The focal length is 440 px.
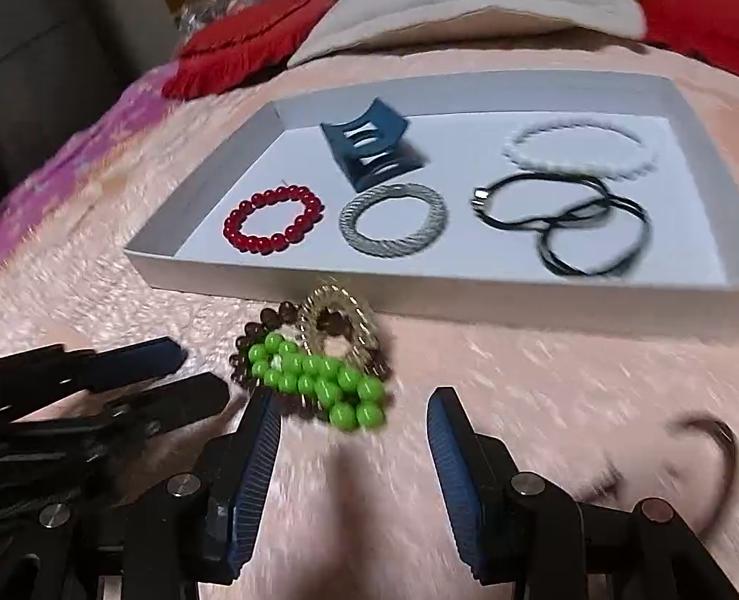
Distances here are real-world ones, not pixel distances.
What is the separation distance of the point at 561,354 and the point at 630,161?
0.149 meters

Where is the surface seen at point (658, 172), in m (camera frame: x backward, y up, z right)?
(-0.217, 0.074, 0.174)

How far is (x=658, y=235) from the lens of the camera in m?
0.186

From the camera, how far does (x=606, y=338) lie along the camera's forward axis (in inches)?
6.30

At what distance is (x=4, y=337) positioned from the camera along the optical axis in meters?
0.286

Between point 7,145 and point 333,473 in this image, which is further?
point 7,145

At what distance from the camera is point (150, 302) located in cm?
26.0

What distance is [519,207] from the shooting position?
0.225m

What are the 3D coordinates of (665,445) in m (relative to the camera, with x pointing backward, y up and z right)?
(-0.120, -0.050, 0.101)

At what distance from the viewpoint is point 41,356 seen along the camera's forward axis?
0.578 feet

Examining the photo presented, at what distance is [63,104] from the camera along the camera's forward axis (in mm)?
1166

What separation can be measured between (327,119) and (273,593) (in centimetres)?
35.2

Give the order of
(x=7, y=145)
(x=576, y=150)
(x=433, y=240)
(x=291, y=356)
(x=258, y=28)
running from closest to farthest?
1. (x=291, y=356)
2. (x=433, y=240)
3. (x=576, y=150)
4. (x=258, y=28)
5. (x=7, y=145)

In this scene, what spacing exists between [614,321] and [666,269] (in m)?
0.052

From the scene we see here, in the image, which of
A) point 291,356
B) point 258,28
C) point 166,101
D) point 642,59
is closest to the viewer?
point 291,356

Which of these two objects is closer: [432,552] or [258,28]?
[432,552]

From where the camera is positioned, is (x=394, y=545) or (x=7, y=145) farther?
(x=7, y=145)

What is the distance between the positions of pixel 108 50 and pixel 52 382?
193.9cm

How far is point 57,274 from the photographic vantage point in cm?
32.5

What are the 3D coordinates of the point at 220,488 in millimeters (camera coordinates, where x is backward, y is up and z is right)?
(-78, -37, -29)

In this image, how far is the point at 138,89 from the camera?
787 millimetres

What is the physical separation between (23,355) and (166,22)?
170.2cm

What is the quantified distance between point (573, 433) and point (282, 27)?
1.974ft
